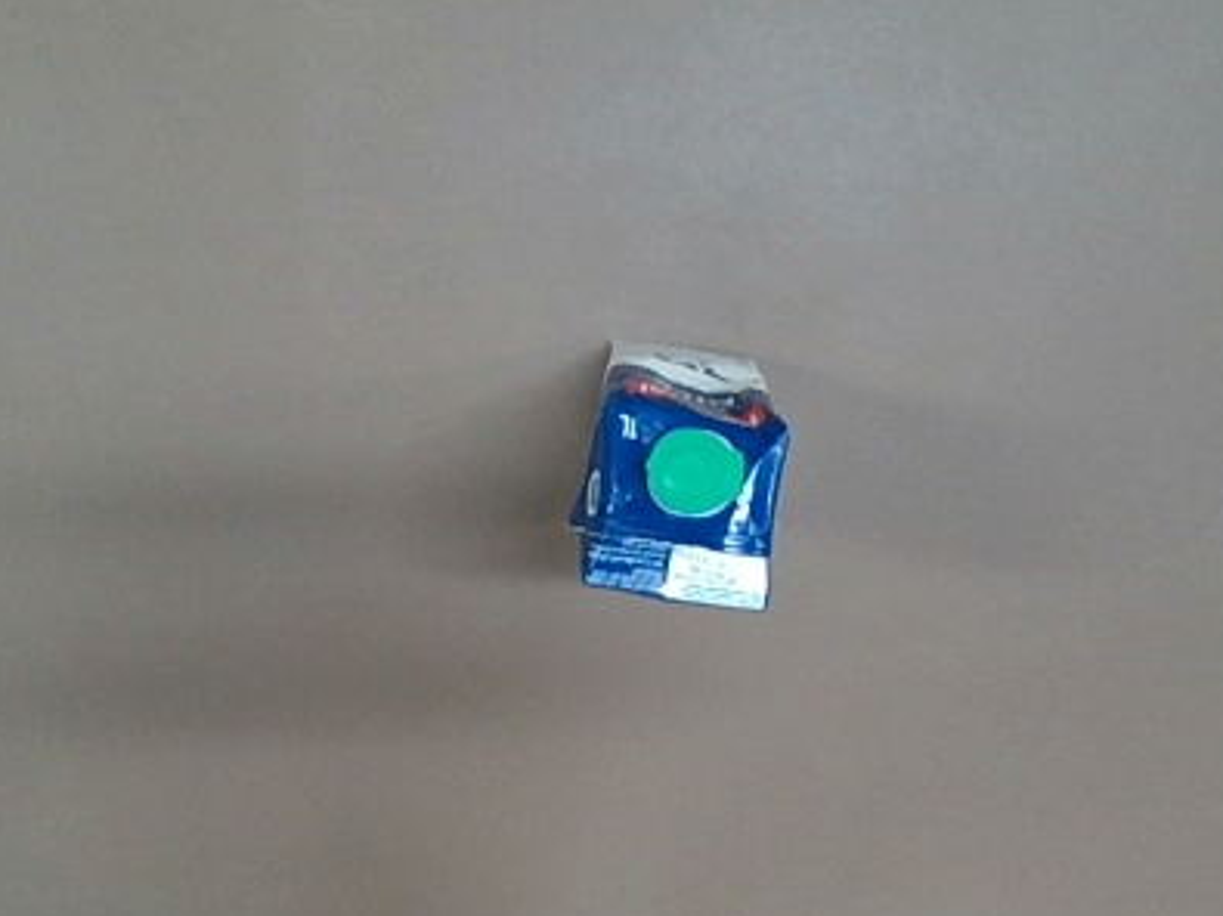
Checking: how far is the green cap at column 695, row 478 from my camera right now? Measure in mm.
438 millimeters.
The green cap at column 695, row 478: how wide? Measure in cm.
3.5 centimeters.
